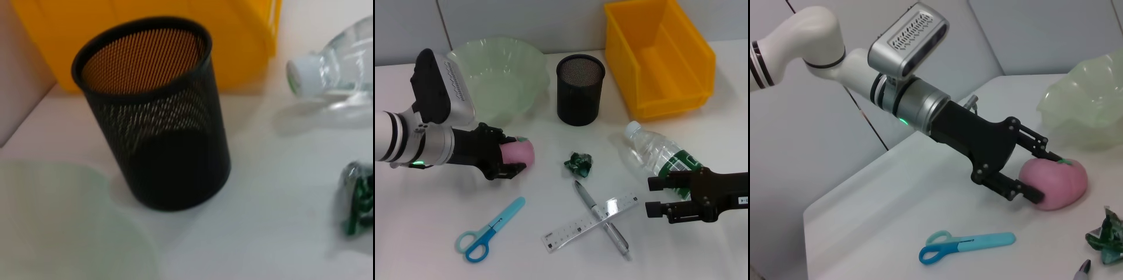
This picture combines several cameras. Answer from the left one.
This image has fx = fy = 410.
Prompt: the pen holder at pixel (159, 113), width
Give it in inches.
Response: I'd estimate 3.0 in.

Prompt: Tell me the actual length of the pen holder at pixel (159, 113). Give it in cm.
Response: Around 12.8 cm long.

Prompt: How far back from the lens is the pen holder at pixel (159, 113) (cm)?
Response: The depth is 22.5 cm.

